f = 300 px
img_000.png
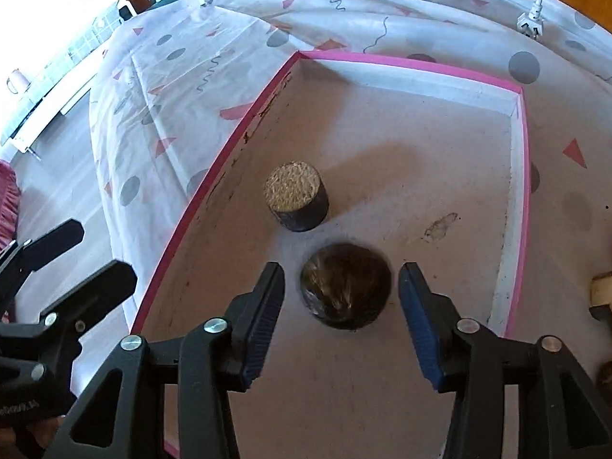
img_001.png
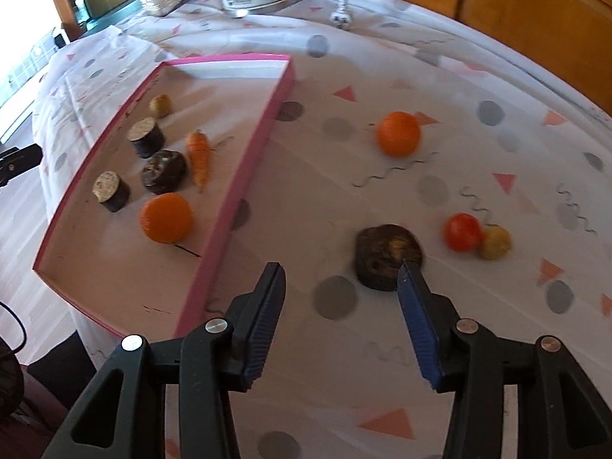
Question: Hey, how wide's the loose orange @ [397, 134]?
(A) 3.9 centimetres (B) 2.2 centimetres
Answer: A

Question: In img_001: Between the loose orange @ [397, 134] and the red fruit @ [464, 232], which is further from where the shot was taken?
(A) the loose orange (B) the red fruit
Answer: A

